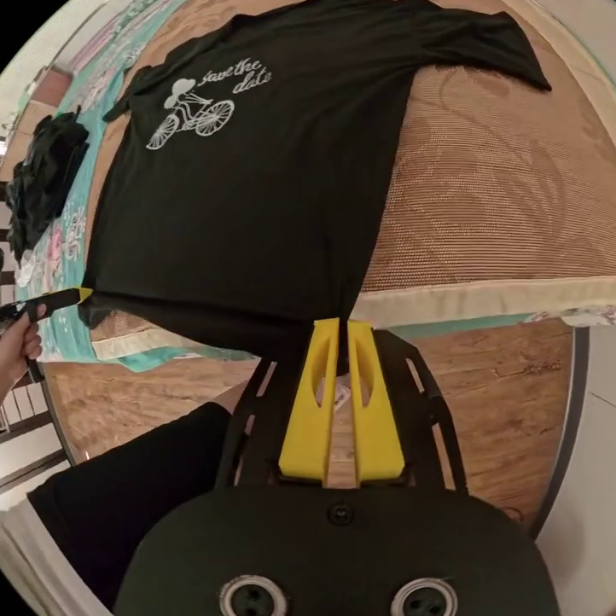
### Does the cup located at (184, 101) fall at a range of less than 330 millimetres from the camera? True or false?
The camera can't see the cup from here.

### Say the depth of the brown mat located at (506, 190).
161 millimetres

